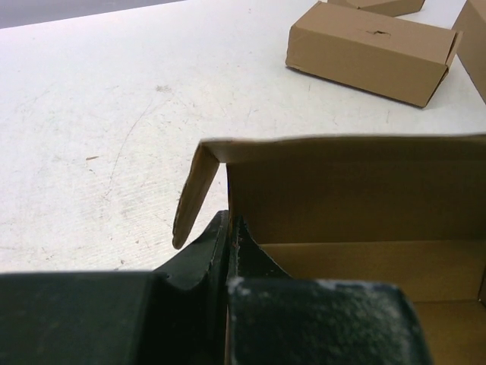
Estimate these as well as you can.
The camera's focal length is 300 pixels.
The distance from the fingertips to the box seen at 392,57 is 289 millimetres.
